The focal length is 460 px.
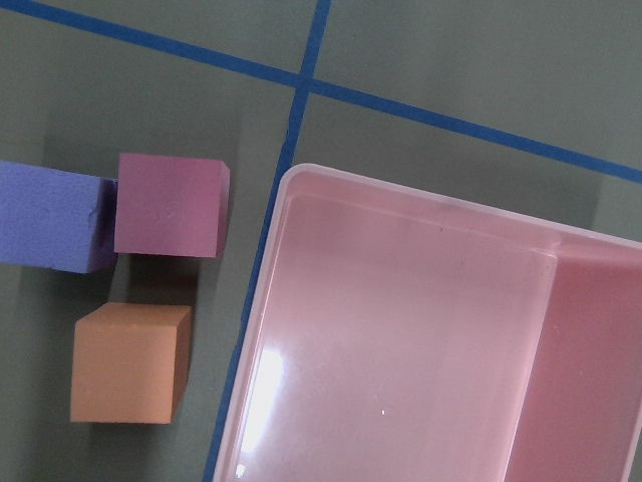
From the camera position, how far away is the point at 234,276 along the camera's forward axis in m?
0.34

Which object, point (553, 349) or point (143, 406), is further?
point (553, 349)

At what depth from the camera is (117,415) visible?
284 mm

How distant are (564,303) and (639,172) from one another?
12.9 centimetres

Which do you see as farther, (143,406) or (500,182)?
(500,182)

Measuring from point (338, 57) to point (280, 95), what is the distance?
0.05 m

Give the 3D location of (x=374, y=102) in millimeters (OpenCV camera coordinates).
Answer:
(40, -102, 348)

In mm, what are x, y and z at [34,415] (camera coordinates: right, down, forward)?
(-208, 128, 334)

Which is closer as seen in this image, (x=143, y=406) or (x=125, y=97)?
(x=143, y=406)

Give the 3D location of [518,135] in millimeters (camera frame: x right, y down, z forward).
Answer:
(154, -82, 363)

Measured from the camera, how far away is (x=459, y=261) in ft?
1.19

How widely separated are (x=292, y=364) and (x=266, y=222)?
0.359ft

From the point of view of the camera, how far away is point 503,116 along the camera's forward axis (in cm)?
36.0

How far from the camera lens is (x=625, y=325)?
0.999 ft

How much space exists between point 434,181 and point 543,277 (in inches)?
4.67

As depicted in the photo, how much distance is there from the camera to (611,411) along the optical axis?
0.30 metres

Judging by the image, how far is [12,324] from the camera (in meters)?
0.33

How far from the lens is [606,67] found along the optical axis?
0.37 m

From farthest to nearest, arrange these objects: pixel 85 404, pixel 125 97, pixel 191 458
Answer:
1. pixel 191 458
2. pixel 125 97
3. pixel 85 404

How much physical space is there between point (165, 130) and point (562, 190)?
1.016 feet

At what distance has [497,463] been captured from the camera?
1.236ft

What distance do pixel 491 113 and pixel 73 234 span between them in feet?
1.00

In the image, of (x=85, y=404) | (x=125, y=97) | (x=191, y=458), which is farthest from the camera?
(x=191, y=458)
